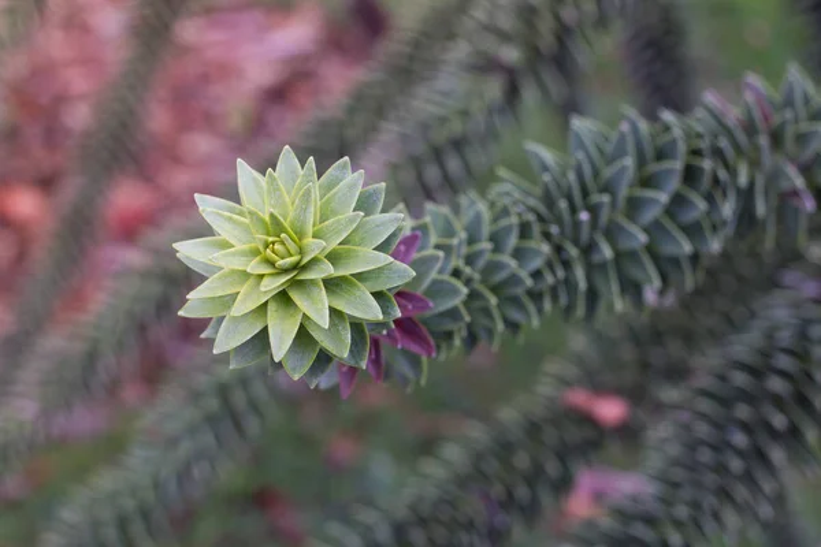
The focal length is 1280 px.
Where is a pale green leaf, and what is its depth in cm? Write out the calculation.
Location: (282, 323)
Edge pixels: (279, 360), (285, 293)
Apparent size = sqrt((285 - 279)^2 + (360 - 293)^2) = 67 px
True size: about 2.3 cm
Distance from the camera = focal length * true size / apparent size = 1280 * 2.3 / 67 = 43.9 cm
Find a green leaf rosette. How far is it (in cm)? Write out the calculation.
Location: (297, 265)
Edge pixels: (215, 342), (382, 186)
Apparent size = sqrt((382 - 215)^2 + (342 - 186)^2) = 229 px
True size: about 8.1 cm
Distance from the camera = focal length * true size / apparent size = 1280 * 8.1 / 229 = 45.3 cm
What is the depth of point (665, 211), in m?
0.590
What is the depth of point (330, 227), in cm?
45.0
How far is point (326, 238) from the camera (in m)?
0.452
